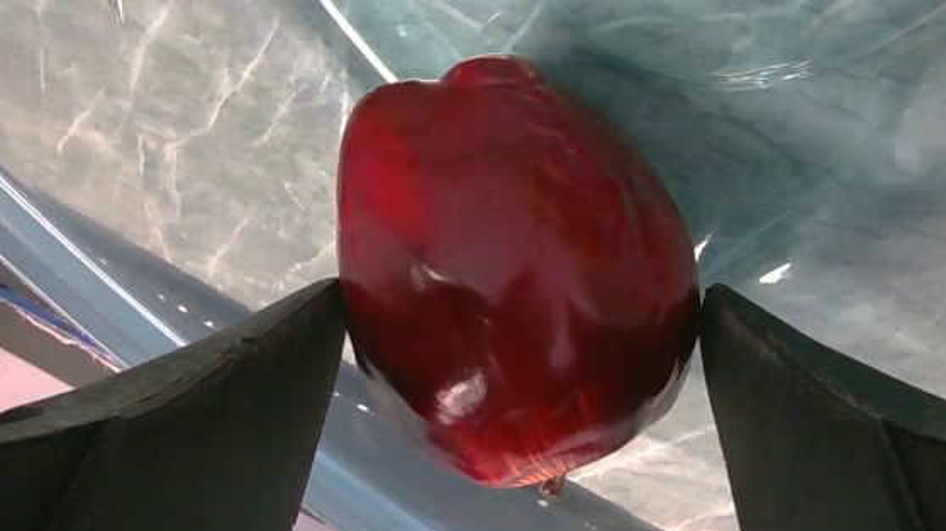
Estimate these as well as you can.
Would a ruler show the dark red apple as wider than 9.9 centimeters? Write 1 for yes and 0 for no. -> 0
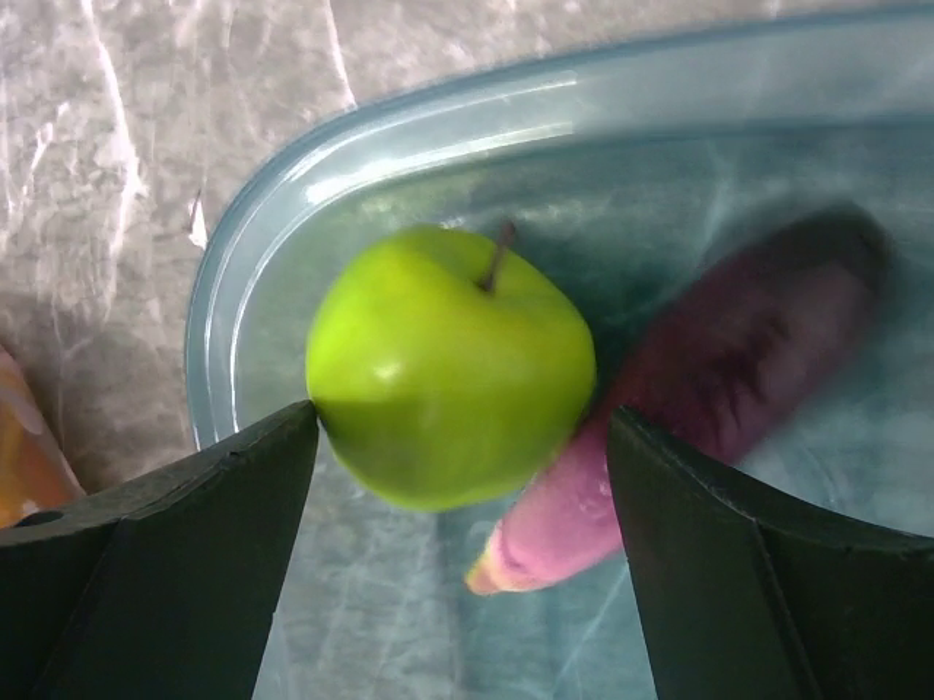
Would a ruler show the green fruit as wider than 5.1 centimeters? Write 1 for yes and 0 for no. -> 1
